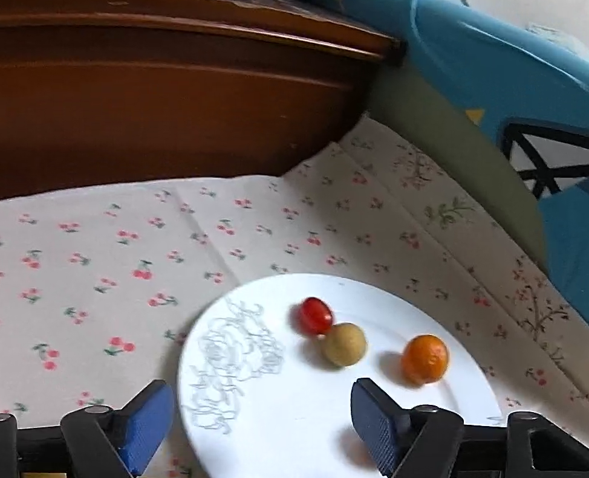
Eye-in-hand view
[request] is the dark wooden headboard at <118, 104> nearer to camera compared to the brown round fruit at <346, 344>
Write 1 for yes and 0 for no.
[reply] 0
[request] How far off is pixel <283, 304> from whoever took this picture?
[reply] approx. 29.5 cm
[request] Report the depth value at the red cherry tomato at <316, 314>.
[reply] approx. 28.4 cm
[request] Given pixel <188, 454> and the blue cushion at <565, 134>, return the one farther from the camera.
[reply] the blue cushion at <565, 134>
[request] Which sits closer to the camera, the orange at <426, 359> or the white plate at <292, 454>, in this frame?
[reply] the white plate
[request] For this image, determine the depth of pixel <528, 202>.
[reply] approx. 30.8 cm
